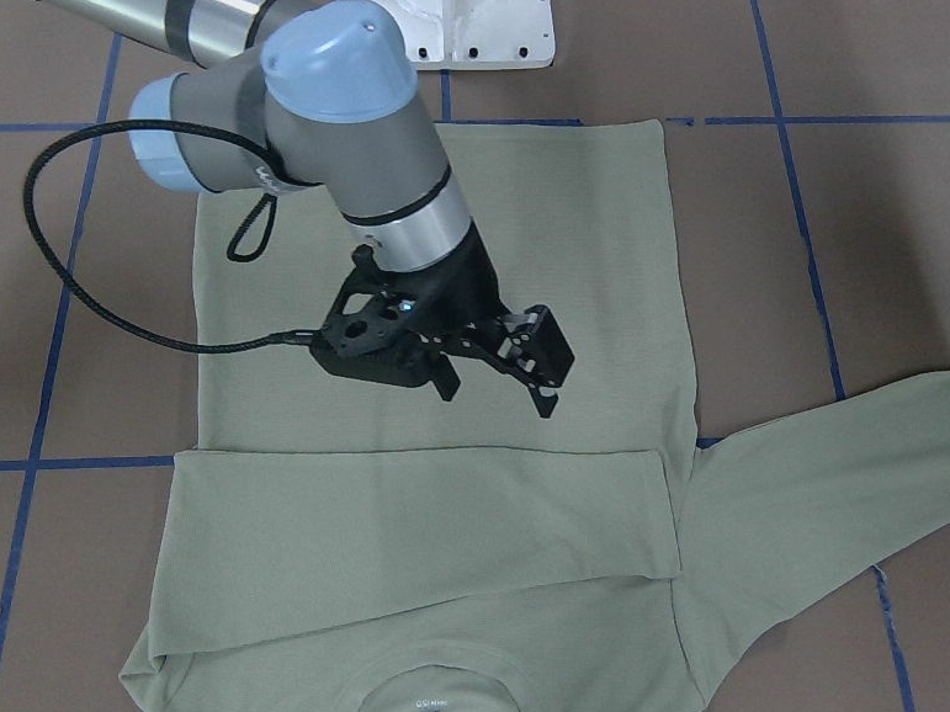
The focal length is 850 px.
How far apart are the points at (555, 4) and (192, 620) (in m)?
0.813
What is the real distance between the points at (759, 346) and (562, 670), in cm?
38.5
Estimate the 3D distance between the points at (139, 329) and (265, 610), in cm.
31.2
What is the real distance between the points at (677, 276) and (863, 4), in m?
0.507
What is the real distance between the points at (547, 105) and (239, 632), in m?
0.664
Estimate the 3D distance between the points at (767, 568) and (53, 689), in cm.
64.1
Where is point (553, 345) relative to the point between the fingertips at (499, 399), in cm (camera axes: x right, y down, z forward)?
3.9, -4.4, -8.5
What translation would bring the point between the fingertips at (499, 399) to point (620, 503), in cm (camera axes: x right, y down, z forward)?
11.4, 10.8, 13.2
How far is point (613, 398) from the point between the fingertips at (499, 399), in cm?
21.3
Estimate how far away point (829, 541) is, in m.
0.810
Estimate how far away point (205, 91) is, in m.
0.505
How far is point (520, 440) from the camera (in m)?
0.838
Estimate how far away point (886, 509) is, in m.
0.824
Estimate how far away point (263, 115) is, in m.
0.486
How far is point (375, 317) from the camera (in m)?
0.532
